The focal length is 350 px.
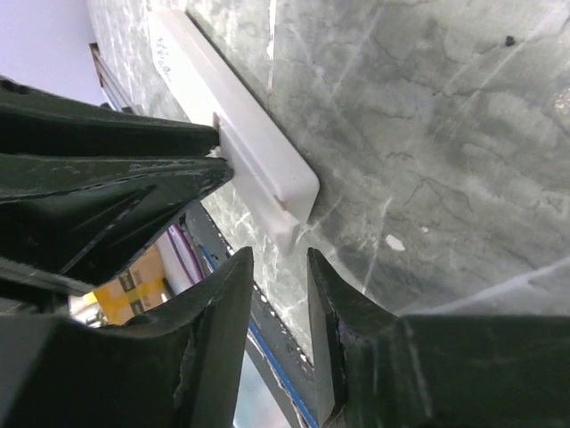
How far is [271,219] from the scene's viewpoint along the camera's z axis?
146 mm

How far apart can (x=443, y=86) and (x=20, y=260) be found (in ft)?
0.477

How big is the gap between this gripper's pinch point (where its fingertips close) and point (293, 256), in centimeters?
4.5

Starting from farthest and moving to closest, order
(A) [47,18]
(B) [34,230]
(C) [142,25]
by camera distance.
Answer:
(A) [47,18], (C) [142,25], (B) [34,230]

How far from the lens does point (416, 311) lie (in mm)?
123

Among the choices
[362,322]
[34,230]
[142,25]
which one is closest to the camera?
[362,322]

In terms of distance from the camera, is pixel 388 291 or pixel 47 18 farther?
pixel 47 18

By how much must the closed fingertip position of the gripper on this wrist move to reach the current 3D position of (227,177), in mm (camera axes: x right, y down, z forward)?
(-24, -34, 11)

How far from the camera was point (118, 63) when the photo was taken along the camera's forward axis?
444 mm

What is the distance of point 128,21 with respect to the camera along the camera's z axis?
1.068 feet

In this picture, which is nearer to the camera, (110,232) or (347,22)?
(347,22)

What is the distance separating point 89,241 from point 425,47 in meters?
0.136

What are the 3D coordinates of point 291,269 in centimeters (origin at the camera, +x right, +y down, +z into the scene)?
(0.0, 3.3, 20.1)

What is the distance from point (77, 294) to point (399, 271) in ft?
0.447

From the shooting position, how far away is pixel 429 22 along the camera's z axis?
8.4 centimetres

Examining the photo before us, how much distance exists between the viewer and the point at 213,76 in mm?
169

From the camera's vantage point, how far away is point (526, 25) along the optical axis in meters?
0.068

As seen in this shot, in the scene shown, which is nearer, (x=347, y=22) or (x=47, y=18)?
(x=347, y=22)

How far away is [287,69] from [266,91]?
0.022 m

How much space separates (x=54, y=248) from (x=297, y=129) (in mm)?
108

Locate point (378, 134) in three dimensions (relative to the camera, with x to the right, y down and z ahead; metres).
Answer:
(0.027, -0.025, 0.110)

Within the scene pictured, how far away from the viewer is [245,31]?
15.7 cm

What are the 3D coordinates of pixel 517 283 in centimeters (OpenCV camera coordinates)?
(5.7, 1.8, 8.7)

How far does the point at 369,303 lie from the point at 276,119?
101mm

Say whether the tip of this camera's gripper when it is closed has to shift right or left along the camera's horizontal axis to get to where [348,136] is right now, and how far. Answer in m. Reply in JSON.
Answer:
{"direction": "right", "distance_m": 0.025}

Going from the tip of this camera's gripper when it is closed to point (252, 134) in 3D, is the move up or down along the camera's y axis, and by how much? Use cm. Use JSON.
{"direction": "up", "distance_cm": 5.2}

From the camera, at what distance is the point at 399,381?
1.20 inches
